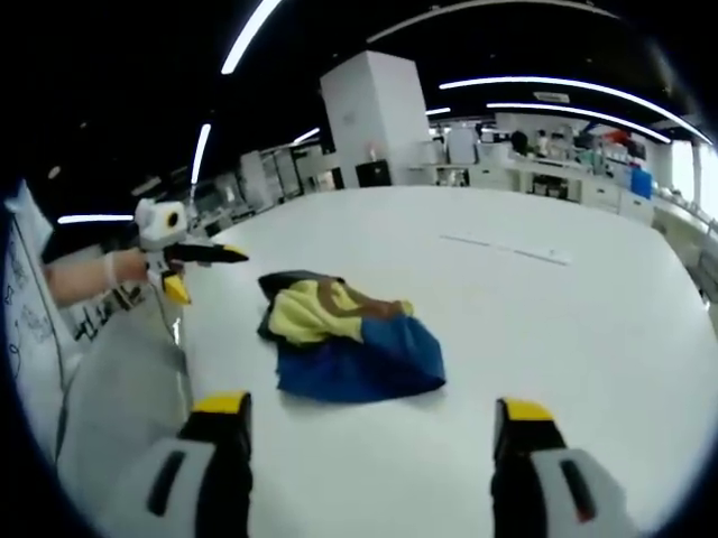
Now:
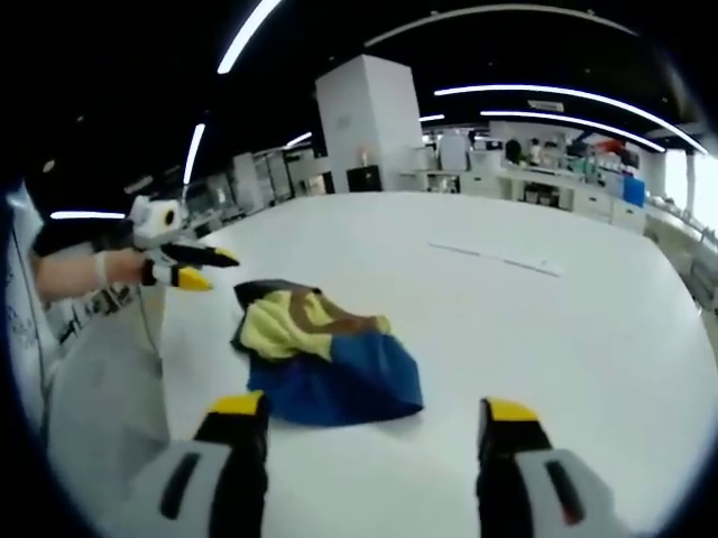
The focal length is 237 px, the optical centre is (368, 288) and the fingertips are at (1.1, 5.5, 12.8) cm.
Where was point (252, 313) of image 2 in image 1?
[281, 302]
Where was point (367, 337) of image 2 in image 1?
[394, 320]
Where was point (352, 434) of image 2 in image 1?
[382, 409]
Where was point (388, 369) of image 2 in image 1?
[415, 347]
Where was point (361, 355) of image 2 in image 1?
[390, 336]
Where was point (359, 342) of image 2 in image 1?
[387, 324]
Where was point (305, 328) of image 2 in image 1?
[334, 313]
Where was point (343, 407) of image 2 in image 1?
[373, 384]
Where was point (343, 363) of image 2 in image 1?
[374, 344]
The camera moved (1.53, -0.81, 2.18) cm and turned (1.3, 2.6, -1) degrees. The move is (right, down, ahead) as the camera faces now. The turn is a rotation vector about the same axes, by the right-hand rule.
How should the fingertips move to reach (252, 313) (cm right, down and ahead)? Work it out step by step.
Same point in image 1: (281, 302)
Lens distortion: too large to triangulate
Estimated depth ≈ 26.3 cm
Right of the camera ≈ -14.1 cm
Down from the camera ≈ 3.0 cm
Offset = (right, down, depth) - fingertips = (-14.1, 3.0, 26.3) - (1.1, 5.5, 12.8) = (-15.2, -2.5, 13.5) cm
Between the fingers? no
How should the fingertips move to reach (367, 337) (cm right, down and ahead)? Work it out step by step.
Same point in image 1: (394, 320)
Lens distortion: small
Corrected for the turn = (394, 320) rotated by (-1.3, -2.6, 1) degrees = (383, 326)
Parallax in x = 383 - 367 = 16 px
Pixels from centre = 383 - 368 = 15 px
Depth = (focal length · move right - pixels from centre · move ahead) / parallax = (237 · 1.53 - 15 · 2.18) / 16 = (362.61 - 32.7) / 16 = 329.91 / 16 = 20.6 cm
Right of the camera = (x - centre x) · depth / focal length = (367 - 368) · 20.6 / 237 = -0.1 cm
Down from the camera = (y - centre y) · depth / focal length = (337 - 288) · 20.6 / 237 = 4.3 cm
Offset = (right, down, depth) - fingertips = (-0.1, 4.3, 20.6) - (1.1, 5.5, 12.8) = (-1.2, -1.2, 7.8) cm
Between the fingers? no
